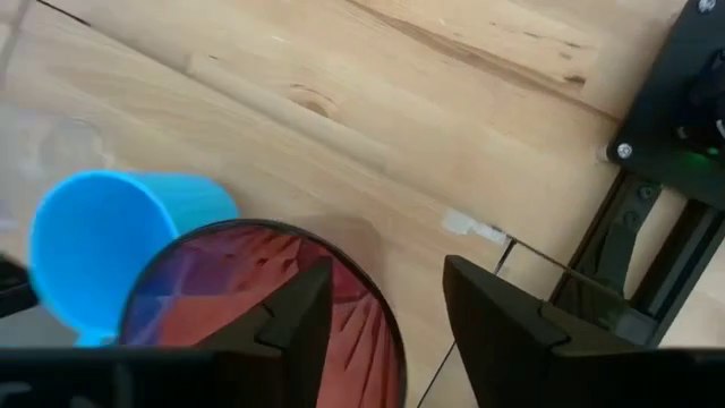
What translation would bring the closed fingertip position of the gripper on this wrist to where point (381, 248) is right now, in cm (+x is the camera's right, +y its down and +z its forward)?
(0.4, 1.1, 14.7)

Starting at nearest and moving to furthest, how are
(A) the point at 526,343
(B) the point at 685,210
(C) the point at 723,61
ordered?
(A) the point at 526,343
(C) the point at 723,61
(B) the point at 685,210

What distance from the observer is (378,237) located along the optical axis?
10.09 inches

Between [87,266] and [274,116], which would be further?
[274,116]

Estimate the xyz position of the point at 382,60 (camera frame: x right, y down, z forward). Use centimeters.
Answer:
(1.8, -11.6, 29.2)

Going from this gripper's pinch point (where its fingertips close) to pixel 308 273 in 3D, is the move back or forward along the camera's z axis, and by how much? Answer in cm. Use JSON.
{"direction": "back", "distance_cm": 2.0}

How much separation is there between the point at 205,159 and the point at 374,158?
12.8 centimetres

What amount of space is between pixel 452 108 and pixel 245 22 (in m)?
0.184

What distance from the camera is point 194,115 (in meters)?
0.265

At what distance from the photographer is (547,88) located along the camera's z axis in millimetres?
281

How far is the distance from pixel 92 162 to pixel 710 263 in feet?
1.552

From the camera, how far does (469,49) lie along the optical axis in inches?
11.23

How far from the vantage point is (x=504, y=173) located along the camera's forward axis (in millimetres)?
288

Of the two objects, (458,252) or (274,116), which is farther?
(274,116)

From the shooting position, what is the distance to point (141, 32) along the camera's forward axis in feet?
1.022

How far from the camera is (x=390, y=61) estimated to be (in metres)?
0.292

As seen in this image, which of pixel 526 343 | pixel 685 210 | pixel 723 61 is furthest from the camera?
pixel 685 210

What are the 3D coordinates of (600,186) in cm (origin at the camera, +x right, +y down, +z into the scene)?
(18.6, -1.6, 28.2)

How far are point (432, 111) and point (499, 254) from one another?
0.121 meters

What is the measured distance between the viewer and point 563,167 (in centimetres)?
28.3

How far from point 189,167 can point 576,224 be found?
0.297m

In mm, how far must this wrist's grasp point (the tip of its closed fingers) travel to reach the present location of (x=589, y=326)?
53

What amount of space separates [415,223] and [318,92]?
135mm

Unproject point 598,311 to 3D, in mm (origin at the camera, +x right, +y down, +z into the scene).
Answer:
(155, 68, 237)

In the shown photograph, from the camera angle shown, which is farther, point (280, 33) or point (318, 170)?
point (280, 33)

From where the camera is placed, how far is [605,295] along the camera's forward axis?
0.240 meters

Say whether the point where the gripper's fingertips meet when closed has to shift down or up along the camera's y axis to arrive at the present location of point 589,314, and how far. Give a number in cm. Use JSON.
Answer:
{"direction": "down", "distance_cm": 5.2}
